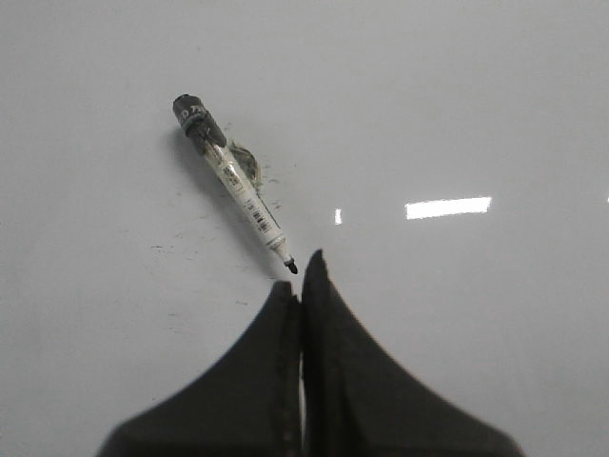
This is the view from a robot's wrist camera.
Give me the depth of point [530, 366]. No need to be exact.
Approximately 32 centimeters

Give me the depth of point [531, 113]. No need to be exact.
Approximately 33 centimeters

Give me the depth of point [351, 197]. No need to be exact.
Approximately 33 centimeters

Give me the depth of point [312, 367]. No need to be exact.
Approximately 10 centimeters

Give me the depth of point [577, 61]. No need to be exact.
Approximately 33 centimeters

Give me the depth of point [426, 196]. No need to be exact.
Approximately 33 centimeters

